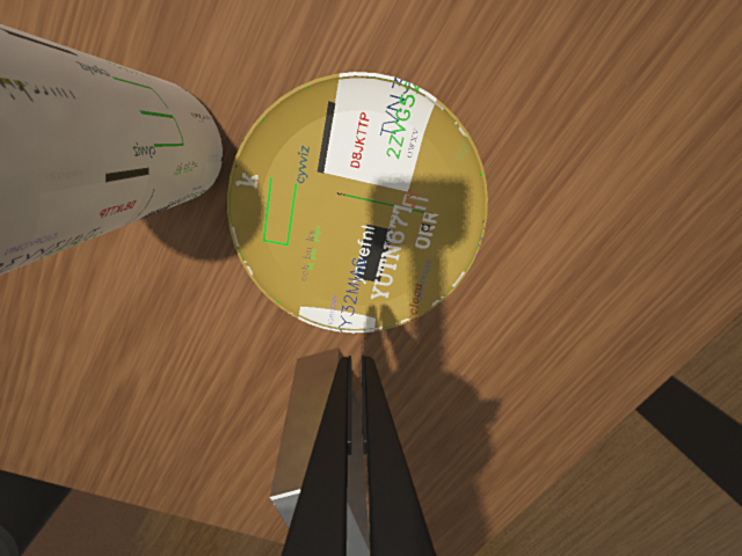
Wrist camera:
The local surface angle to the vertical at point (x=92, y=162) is 0 degrees.
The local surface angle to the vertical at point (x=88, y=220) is 0 degrees.
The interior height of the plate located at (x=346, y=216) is 8 mm.
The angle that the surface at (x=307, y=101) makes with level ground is 29 degrees.
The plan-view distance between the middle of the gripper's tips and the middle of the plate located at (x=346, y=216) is 31 mm.
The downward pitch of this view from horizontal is 67 degrees.
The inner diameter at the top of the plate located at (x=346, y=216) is 130 mm.
